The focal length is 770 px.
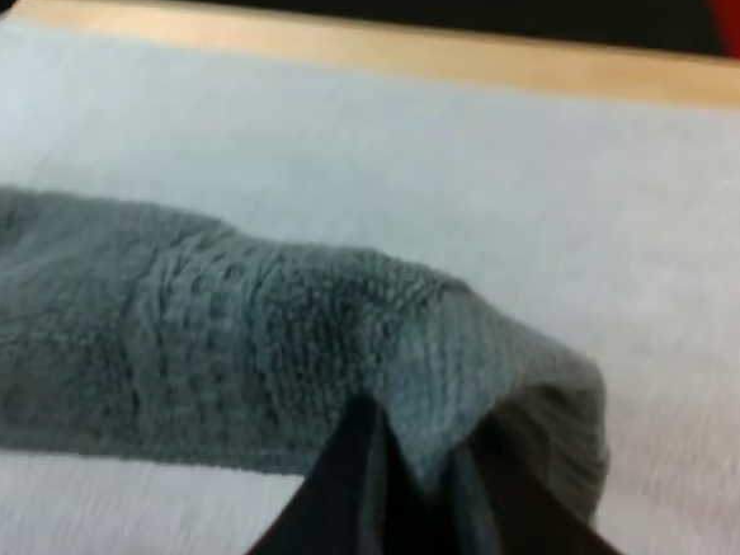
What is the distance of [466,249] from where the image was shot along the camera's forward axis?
50.3 centimetres

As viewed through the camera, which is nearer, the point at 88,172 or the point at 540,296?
the point at 540,296

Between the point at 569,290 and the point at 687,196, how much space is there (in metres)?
0.100

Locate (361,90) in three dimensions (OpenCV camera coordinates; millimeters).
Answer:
(-7, -143, 594)

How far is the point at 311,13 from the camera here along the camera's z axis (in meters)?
0.665

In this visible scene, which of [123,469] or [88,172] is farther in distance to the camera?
[88,172]

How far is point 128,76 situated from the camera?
653 millimetres

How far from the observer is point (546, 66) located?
570 millimetres

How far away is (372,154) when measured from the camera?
0.559m

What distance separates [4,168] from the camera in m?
0.625

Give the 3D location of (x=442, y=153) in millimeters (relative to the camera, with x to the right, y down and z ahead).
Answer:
(51, -88, 548)

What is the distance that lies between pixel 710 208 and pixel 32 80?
21.77 inches

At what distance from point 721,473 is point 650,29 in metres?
0.349

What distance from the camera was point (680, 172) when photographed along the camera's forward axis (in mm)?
501

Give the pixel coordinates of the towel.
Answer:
(211,349)

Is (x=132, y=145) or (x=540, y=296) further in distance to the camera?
(x=132, y=145)

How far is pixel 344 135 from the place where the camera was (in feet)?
1.883

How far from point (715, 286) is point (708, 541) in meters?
0.148
